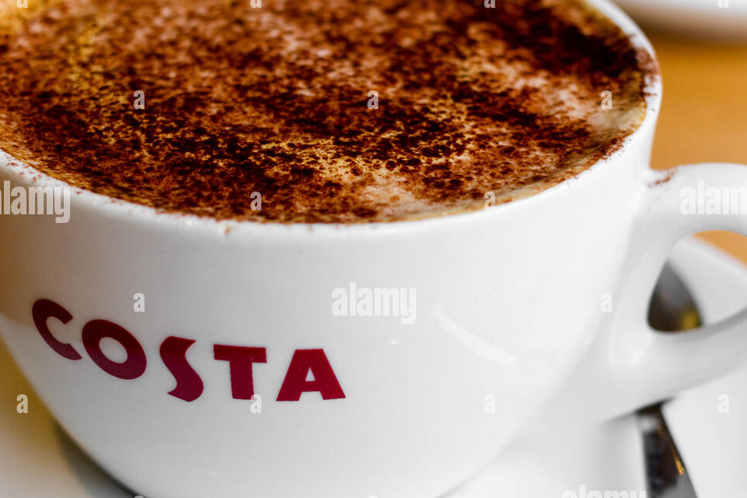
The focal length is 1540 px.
How far is the costa logo located at x=178, y=365 from me, looking through this camera? Roughly 0.223 meters.
How long is it, the costa logo located at x=178, y=365? 0.045 meters, roughly.
Where along the depth axis is the cup handle located at x=717, y=344, counting from the camera? It's 0.259 meters away.
